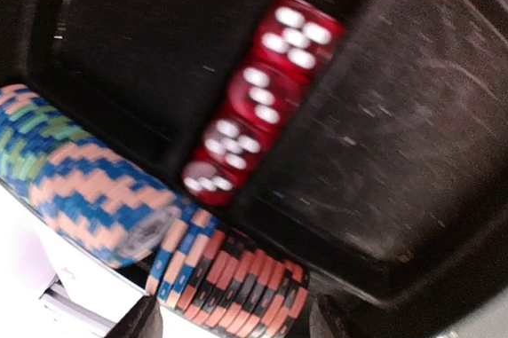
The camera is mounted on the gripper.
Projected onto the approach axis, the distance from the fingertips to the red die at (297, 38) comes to 7 mm.
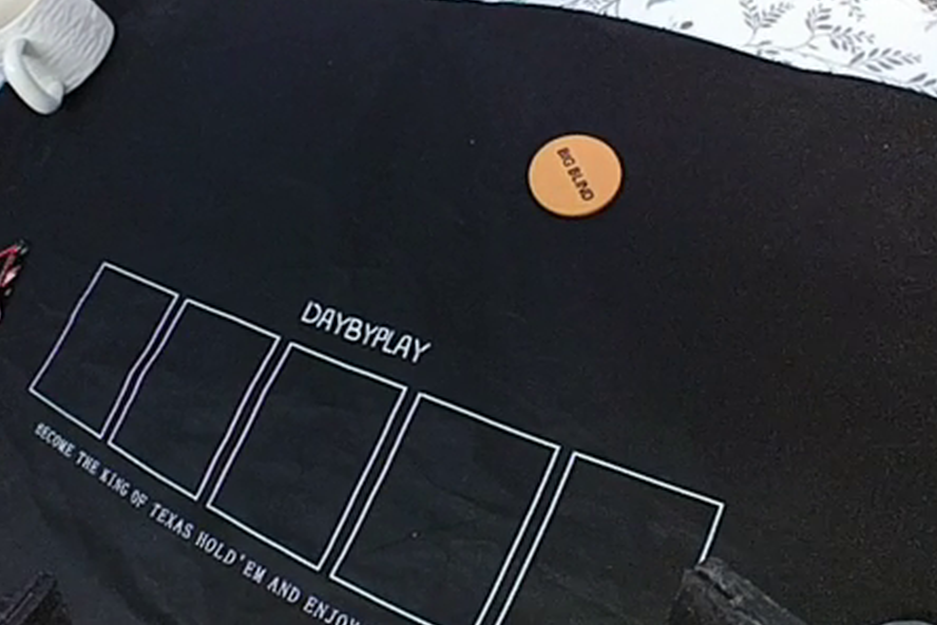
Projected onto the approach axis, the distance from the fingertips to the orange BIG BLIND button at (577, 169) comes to 280 mm.
